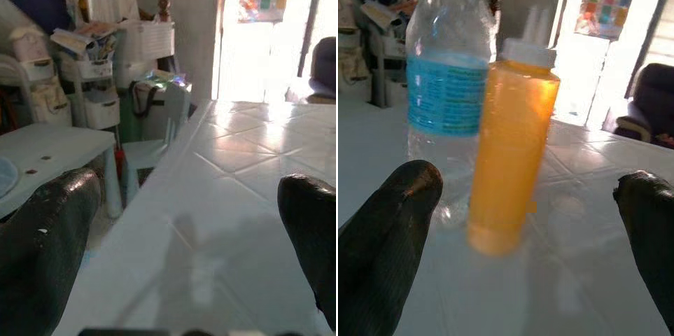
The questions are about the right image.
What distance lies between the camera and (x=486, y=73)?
0.19 metres

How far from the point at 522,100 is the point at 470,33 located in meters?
0.05

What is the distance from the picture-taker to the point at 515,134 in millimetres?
178

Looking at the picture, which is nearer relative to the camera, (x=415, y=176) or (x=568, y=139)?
(x=415, y=176)

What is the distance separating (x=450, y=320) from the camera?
0.17 metres

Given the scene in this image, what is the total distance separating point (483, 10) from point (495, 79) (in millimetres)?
46

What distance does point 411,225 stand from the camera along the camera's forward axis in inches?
2.93

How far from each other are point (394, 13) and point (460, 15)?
4.691 feet

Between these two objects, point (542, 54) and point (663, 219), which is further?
point (542, 54)

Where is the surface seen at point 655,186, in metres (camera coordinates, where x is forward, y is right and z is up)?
(0.084, 0.045, -0.006)

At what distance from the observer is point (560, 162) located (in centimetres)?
43.0

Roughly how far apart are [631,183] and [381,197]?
7.6cm

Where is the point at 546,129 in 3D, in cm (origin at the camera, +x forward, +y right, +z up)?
(19.0, 2.7, 2.6)

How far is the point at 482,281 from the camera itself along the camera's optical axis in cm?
19.7

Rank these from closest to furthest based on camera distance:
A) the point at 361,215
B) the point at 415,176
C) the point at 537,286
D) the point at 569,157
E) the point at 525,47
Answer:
the point at 361,215, the point at 415,176, the point at 525,47, the point at 537,286, the point at 569,157

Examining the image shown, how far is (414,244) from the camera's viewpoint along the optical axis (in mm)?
77

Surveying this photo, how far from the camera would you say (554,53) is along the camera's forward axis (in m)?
0.17

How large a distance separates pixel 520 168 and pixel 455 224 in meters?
0.08

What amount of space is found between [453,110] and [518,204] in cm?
8.3

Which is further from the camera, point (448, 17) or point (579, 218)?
point (579, 218)

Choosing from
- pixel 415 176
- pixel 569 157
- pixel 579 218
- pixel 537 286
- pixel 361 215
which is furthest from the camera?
pixel 569 157

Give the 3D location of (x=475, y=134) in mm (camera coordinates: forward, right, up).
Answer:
(207, -23, 24)

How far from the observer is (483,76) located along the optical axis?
0.620 feet
